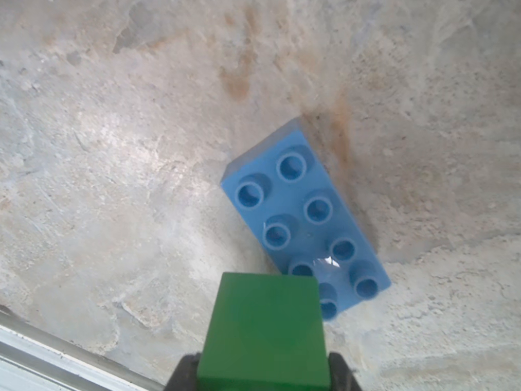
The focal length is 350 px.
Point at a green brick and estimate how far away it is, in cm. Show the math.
Pixel: (265, 363)
Endpoints: (199, 367), (327, 367)
Apparent size = 327 - 199 = 128 px
Physical size: about 3.2 cm
Depth = focal length * physical size / apparent size = 350 * 3.2 / 128 = 8.8 cm
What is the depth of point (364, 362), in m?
0.156
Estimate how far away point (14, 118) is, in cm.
13.2
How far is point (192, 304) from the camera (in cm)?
15.2
